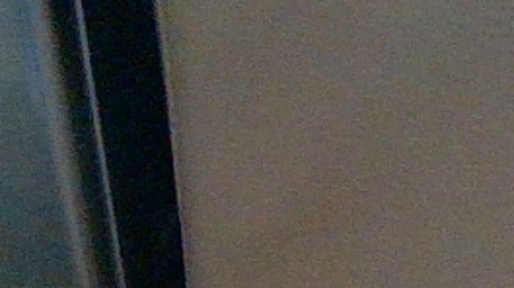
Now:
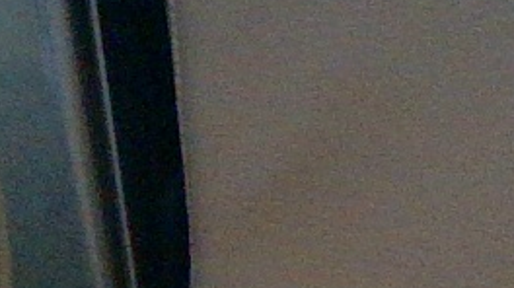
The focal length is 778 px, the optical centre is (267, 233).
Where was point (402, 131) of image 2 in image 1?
[401, 175]
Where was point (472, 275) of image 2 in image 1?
out of view
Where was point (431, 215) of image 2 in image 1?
[431, 257]
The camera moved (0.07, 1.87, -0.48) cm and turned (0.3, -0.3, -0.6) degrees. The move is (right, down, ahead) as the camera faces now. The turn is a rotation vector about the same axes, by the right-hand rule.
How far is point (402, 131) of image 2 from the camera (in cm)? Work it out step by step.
Same point in image 1: (401, 175)
Lens distortion: small
Without the rotation = (401, 175) rotated by (-0.3, 0.3, 0.6) degrees = (406, 180)
Disparity in y = 180 - 131 = 49 px
Pixels from centre = 180 - 233 = -53 px
Depth = (focal length * move down - pixels from centre * move ahead) / disparity = (778 * 1.87 - (-53) * (-0.48)) / 49 = (1454.86 - 25.44) / 49 = 1429.42 / 49 = 29.2 cm
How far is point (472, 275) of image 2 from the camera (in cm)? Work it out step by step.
Same point in image 1: out of view, so can't triangulate
Depth by eye ~ 31.6 cm
